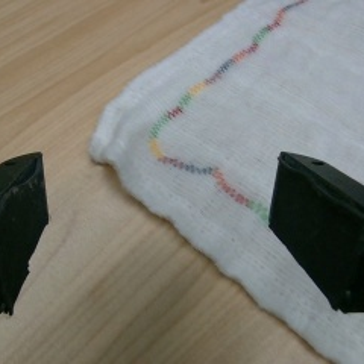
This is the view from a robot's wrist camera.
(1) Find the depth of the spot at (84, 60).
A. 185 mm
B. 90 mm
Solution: A.
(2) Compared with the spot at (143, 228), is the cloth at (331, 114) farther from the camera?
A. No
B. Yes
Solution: B.
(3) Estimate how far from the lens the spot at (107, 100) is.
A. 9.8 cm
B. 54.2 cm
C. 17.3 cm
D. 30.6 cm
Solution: C.
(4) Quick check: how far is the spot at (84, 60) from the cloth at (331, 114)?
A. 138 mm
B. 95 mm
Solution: A.
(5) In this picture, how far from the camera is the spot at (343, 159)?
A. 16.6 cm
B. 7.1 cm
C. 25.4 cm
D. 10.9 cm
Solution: A.
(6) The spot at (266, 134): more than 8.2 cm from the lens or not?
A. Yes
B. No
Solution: A.
